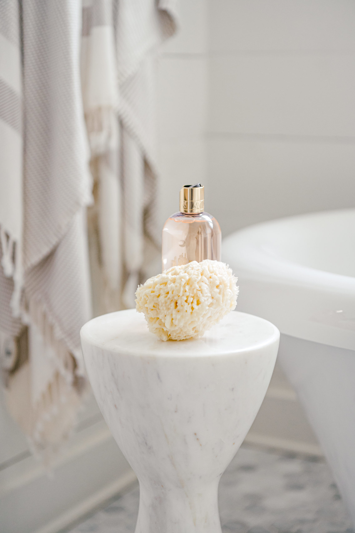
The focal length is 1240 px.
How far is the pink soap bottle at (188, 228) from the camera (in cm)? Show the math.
Edge pixels: (186, 184), (186, 264)
Real span ≈ 8.8 cm
Span in pixels = 264 - 184 = 80 px
Distance = focal length · real span / span in pixels = 1240 · 8.8 / 80 = 136.4 cm
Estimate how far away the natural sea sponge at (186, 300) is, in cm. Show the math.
Edge pixels: (135, 300), (236, 300)
Real span ≈ 10.7 cm
Span in pixels = 236 - 135 = 101 px
Distance = focal length · real span / span in pixels = 1240 · 10.7 / 101 = 131.4 cm
